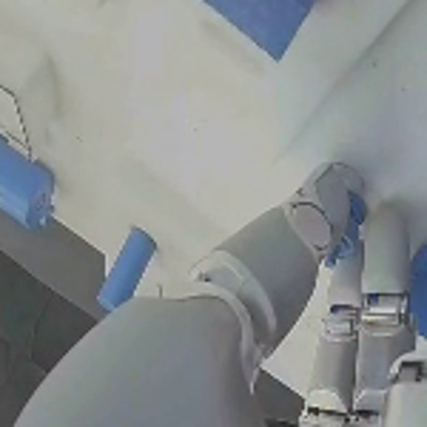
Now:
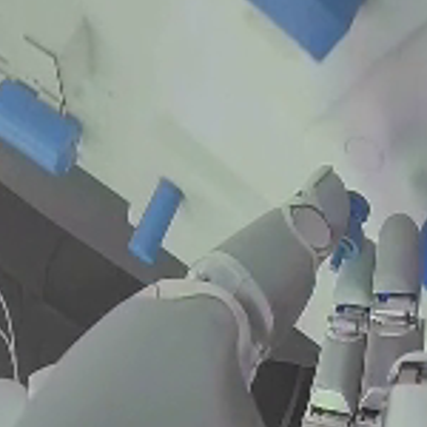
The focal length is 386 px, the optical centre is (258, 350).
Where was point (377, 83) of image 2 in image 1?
[352, 94]
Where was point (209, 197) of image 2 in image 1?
[181, 244]
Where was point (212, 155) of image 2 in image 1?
[182, 197]
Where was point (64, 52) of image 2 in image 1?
[24, 91]
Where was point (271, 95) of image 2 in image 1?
[238, 121]
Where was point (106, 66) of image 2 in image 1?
[71, 107]
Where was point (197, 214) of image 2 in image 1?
[171, 263]
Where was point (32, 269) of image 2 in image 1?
[20, 329]
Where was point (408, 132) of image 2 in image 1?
[390, 148]
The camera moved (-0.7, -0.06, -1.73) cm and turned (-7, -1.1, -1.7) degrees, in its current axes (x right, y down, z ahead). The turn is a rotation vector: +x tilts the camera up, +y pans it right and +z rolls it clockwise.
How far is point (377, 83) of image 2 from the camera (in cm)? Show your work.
In image 1: (352, 94)
Lens distortion: too large to triangulate
Depth ≈ 10.1 cm
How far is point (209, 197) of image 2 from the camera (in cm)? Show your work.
In image 1: (181, 244)
Lens distortion: too large to triangulate
Depth ≈ 21.7 cm
